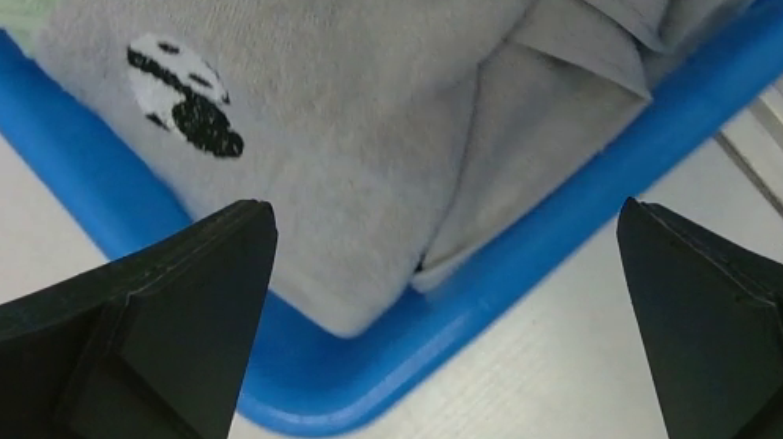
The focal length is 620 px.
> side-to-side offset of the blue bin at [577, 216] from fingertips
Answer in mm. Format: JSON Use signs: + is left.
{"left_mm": -50}
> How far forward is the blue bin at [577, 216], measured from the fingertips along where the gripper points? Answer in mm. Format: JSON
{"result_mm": 39}
